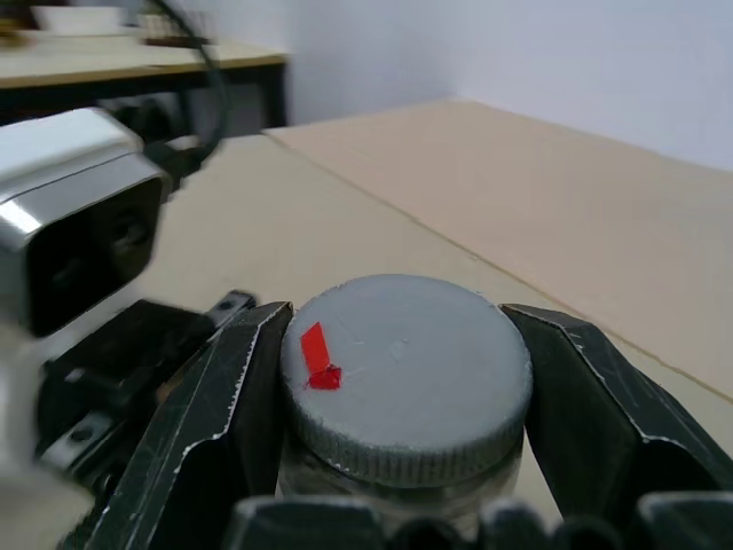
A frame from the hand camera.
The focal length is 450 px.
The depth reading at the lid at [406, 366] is 8 centimeters.
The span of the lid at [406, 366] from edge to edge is 4 centimeters.
